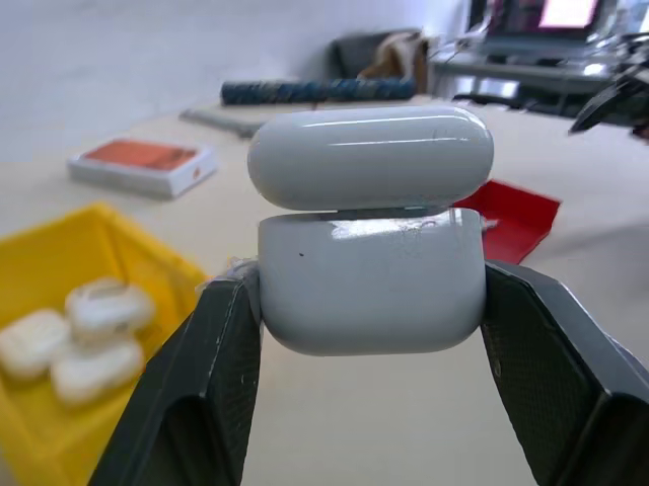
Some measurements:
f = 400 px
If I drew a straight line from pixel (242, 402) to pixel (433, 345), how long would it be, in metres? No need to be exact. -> 0.04 m
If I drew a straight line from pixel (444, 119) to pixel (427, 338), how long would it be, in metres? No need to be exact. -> 0.05 m
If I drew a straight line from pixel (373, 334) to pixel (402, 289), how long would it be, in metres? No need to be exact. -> 0.01 m
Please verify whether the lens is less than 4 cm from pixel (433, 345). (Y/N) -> N
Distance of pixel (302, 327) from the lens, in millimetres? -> 88 mm
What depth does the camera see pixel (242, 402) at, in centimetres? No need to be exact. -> 7 cm
